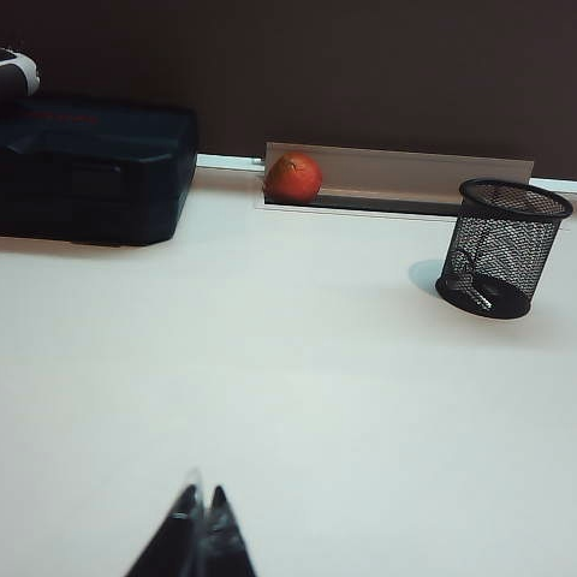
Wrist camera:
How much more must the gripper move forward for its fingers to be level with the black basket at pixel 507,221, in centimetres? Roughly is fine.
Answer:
Approximately 35 centimetres
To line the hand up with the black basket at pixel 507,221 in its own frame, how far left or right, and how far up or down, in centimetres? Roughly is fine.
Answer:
Right 21 centimetres, then down 9 centimetres
